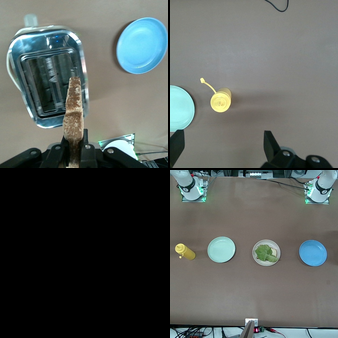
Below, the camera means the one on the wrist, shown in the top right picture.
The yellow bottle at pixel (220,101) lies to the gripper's left.
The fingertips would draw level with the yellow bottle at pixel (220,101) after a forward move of 246 mm.
